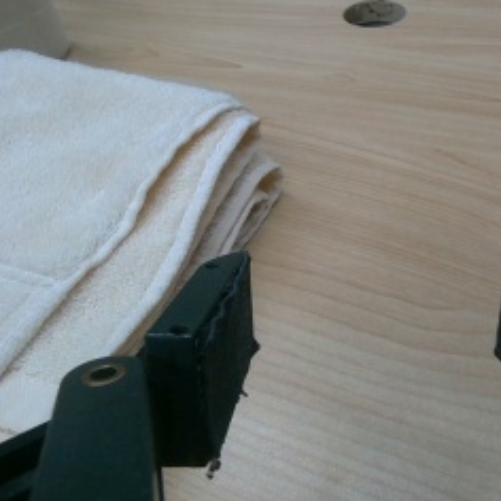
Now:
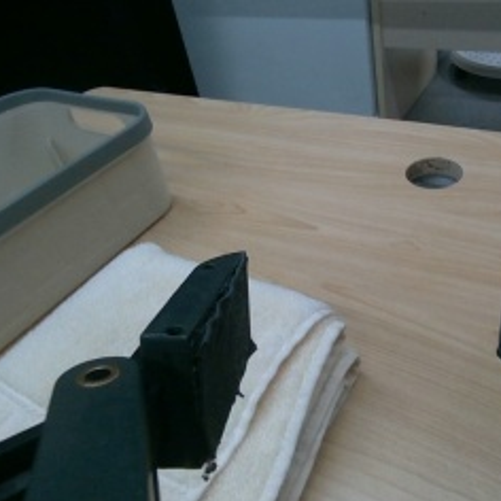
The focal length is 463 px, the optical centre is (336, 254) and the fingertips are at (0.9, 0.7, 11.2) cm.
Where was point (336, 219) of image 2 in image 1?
[262, 57]
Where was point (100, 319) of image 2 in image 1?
out of view
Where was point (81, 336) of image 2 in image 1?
out of view
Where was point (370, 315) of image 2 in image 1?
[297, 141]
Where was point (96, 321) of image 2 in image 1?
out of view
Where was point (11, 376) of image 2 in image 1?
out of view
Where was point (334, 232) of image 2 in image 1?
[259, 69]
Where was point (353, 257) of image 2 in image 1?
[280, 90]
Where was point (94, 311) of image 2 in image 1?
out of view
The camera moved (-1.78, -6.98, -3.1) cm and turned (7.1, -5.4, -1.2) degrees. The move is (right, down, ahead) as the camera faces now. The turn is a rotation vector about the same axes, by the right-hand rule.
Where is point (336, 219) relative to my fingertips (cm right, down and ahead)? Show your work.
In image 1: (262, 57)
Lens distortion: small
Without the rotation = (262, 57) rotated by (-7.1, 5.4, 1.2) degrees = (312, 122)
Parallax in y = 122 - 219 = -97 px
Pixels from centre = 122 - 254 = -132 px
Depth = (focal length · move down - pixels from centre · move ahead) / parallax = (463 · (-6.98) - (-132) · (-3.1)) / (-97) = (-3231.74 - 409.2) / (-97) = -3640.94 / (-97) = 37.5 cm
Right of the camera = (x - centre x) · depth / focal length = (336 - 336) · 37.5 / 463 = 0.0 cm
Down from the camera = (y - centre y) · depth / focal length = (219 - 254) · 37.5 / 463 = -2.8 cm
Offset = (right, down, depth) - fingertips = (0.0, -2.8, 37.5) - (0.9, 0.7, 11.2) = (-0.9, -3.5, 26.3) cm
Would closing now pinch that exact spot? no
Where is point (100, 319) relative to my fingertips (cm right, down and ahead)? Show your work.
In image 1: out of view, so can't triangulate
Depth ≈ 24.1 cm
Right of the camera = (x - centre x) · depth / focal length = (100 - 336) · 24.1 / 463 = -12.3 cm
Down from the camera = (y - centre y) · depth / focal length = (319 - 254) · 24.1 / 463 = 3.4 cm
Offset = (right, down, depth) - fingertips = (-12.3, 3.4, 24.1) - (0.9, 0.7, 11.2) = (-13.2, 2.7, 12.9) cm
Would closing now pinch that exact spot? no
